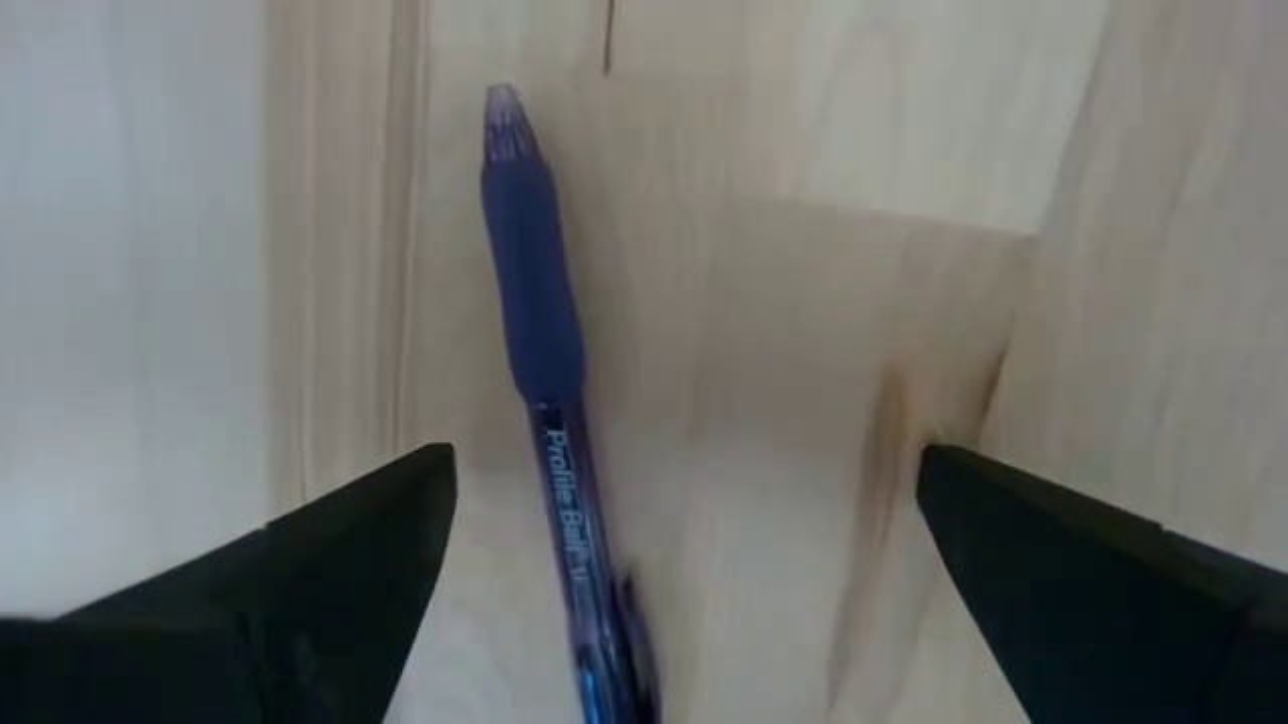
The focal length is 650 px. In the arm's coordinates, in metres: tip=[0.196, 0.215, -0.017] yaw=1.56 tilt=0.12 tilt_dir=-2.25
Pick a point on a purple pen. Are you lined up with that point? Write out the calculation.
Purple pen: at (520, 202)
Going straight down, the gripper lands at: (704, 476)
Error right in the image ≈ -0.026 m
Error up in the image ≈ 0.045 m
Image right, in the arm's axes = (cos(yaw), sin(yaw)) = (cos(1.56), sin(1.56)) = (0.011, 1.000)
Image up, in the arm's axes = (-sin(yaw), cos(yaw)) = (-1.000, 0.011)
Move = error right · image right + error up · image up = -0.026 · (0.011, 1.000) + 0.045 · (-1.000, 0.011) = (-0.045, -0.026) m
Goal = tip + move = (0.196, 0.215) + (-0.045, -0.026) = (0.151, 0.189) m
Length of the move = √((-0.045)² + (-0.026)²) = 0.052 m
Lined up (within 0.02 m)? 0.052 ≥ 0.02, so no
